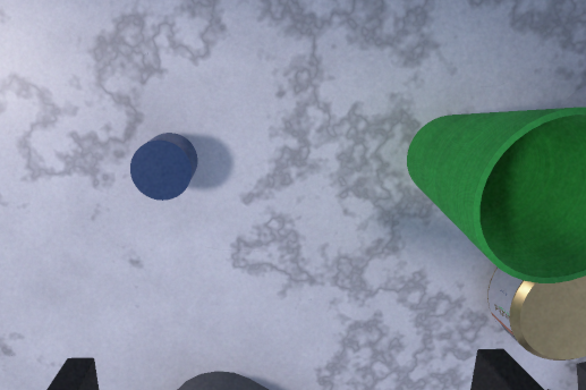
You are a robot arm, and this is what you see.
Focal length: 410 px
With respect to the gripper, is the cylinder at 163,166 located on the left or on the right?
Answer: left
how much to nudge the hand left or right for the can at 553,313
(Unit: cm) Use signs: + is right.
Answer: 19.8
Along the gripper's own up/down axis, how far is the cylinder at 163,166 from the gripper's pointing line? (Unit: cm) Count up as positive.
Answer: 2.5
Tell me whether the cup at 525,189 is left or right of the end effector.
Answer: right
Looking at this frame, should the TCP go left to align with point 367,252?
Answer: no
